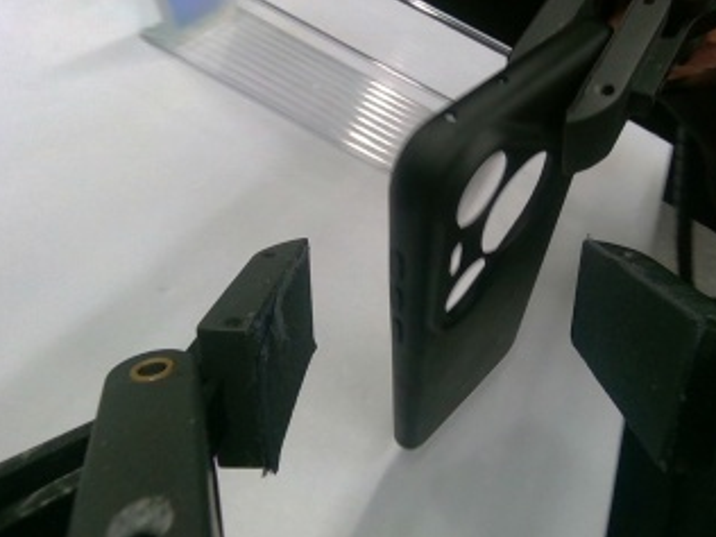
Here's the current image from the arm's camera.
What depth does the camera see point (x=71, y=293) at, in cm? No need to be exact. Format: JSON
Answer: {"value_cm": 24}
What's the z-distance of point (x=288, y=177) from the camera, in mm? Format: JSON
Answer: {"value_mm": 319}
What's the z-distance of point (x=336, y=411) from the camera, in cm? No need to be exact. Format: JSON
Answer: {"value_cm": 24}
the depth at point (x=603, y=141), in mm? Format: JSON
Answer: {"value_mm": 117}
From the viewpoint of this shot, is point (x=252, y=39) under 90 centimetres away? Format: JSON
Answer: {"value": true}
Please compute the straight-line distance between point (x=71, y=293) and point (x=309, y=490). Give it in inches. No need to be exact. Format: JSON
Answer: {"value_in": 6}
